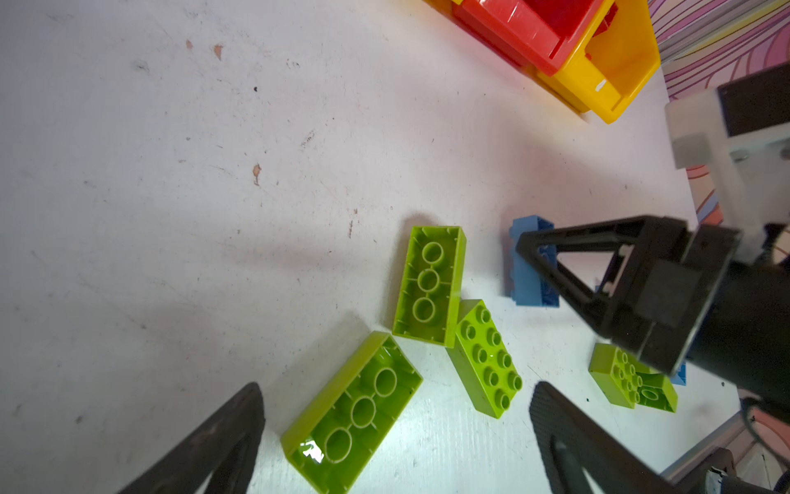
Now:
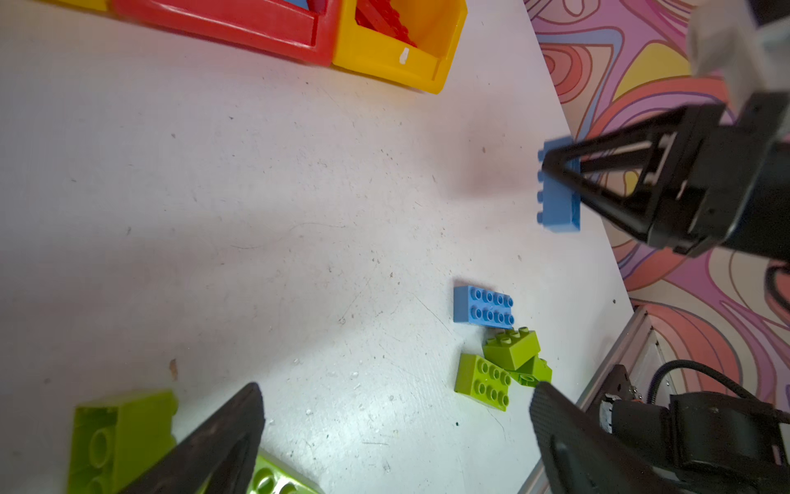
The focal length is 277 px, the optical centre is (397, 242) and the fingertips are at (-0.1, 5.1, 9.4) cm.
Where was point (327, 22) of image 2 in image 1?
[569, 45]
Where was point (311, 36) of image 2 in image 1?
[552, 52]
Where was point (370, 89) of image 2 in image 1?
[555, 105]
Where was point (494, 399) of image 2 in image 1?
[627, 392]
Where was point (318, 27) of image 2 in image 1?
[561, 47]
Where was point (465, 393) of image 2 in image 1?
[603, 372]
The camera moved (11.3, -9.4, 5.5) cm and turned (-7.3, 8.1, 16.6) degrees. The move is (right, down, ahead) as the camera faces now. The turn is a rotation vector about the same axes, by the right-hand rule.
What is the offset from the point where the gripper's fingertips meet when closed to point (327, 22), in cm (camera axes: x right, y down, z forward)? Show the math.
In image 1: (569, 45)
Lens distortion: small
With the camera's turn undone = (569, 45) rotated by (7.3, -8.1, -16.6) degrees = (466, -38)
Parallax in x = 466 - 327 = 139 px
Pixels from centre = 466 - 397 = 69 px
Depth = (focal length * move right - pixels from centre * move ahead) / parallax = (277 * 11.3 - 69 * 5.5) / 139 = (3130.1 - 379.5) / 139 = 2750.6 / 139 = 19.8 cm
Right of the camera ≈ -5.0 cm
Down from the camera ≈ -14.7 cm
From the fingertips = (right, down, depth) - fingertips = (-5.0, -14.7, 19.8) - (-0.1, 5.1, 9.4) = (-4.9, -19.8, 10.4) cm
Between the fingers? no
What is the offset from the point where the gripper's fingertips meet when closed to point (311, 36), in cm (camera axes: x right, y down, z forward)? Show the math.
In image 1: (552, 52)
Lens distortion: small
With the camera's turn undone = (552, 52) rotated by (7.3, -8.1, -16.6) degrees = (451, -26)
Parallax in x = 451 - 311 = 140 px
Pixels from centre = 451 - 397 = 54 px
Depth = (focal length * move right - pixels from centre * move ahead) / parallax = (277 * 11.3 - 54 * 5.5) / 140 = (3130.1 - 297) / 140 = 2833.1 / 140 = 20.2 cm
Right of the camera ≈ -6.3 cm
Down from the camera ≈ -14.0 cm
From the fingertips = (right, down, depth) - fingertips = (-6.3, -14.0, 20.2) - (-0.1, 5.1, 9.4) = (-6.2, -19.1, 10.8) cm
Between the fingers? no
